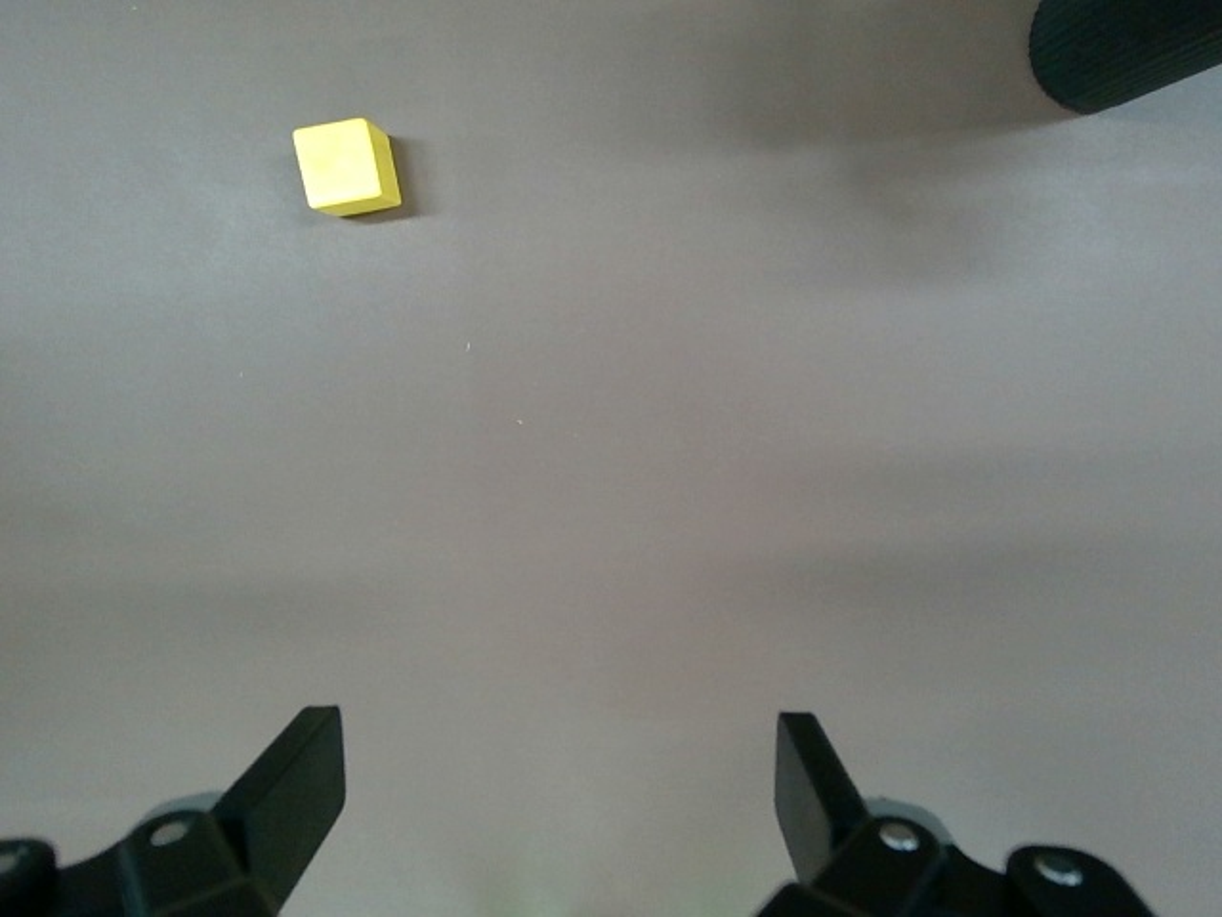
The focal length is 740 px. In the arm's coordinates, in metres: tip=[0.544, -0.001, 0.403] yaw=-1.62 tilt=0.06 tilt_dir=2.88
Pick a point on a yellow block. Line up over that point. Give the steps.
Yellow block: pixel (346, 161)
Going straight down, the gripper lands at: (602, 448)
Gap right in the picture ≈ -0.161 m
Gap up in the picture ≈ 0.197 m
Picture right, in the arm's axes = (cos(yaw), sin(yaw)) = (cos(-1.62), sin(-1.62)) = (-0.049, -0.999)
Picture up, in the arm's axes = (-sin(yaw), cos(yaw)) = (0.999, -0.049)
Move = gap right · picture right + gap up · picture up = -0.161 · (-0.049, -0.999) + 0.197 · (0.999, -0.049) = (0.205, 0.151) m
New position = tip + move = (0.544, -0.001) + (0.205, 0.151) = (0.749, 0.150) m
Length of the move = √(0.205² + 0.151²) = 0.255 m
Already lined up (within 0.02 m)? 0.255 ≥ 0.02, so no
